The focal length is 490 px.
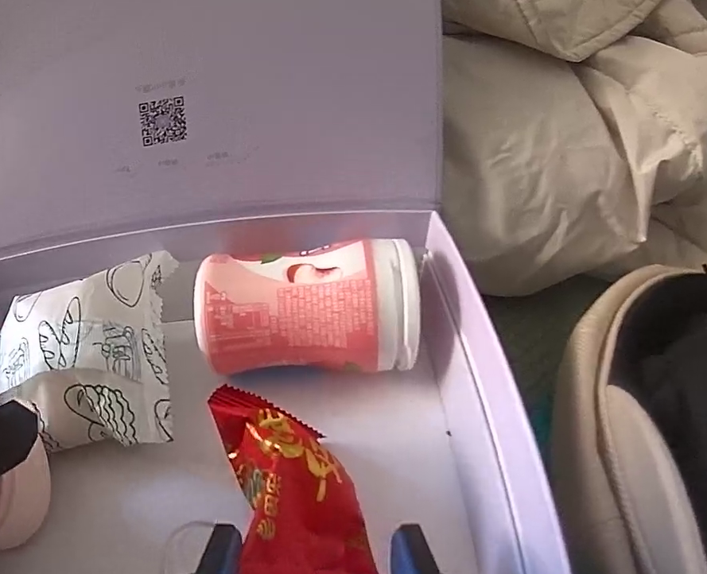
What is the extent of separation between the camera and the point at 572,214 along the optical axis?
21.0 cm

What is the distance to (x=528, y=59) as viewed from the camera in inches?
8.33

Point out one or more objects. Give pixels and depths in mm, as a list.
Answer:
- printed white pouch [90, 358]: 153 mm
- pink bottle [312, 315]: 175 mm

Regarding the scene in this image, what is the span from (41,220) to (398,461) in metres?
0.18

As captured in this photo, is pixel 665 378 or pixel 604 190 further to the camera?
pixel 604 190

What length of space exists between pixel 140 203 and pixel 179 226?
0.02 metres

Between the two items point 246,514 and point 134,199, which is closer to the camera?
point 246,514

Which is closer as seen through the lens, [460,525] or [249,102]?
[460,525]

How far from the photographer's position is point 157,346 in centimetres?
18.1

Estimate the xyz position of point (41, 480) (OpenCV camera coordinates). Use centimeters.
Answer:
(-11.2, 6.3, 13.8)

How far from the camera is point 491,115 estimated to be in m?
0.20

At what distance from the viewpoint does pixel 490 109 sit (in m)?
0.20

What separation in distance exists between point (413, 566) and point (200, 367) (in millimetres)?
147

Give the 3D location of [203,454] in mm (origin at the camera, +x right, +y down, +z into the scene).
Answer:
(-57, 63, 173)

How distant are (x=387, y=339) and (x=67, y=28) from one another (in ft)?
0.61

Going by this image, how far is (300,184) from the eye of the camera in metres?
0.20

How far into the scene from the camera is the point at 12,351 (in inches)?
6.20

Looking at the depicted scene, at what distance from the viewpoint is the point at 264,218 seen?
0.20m
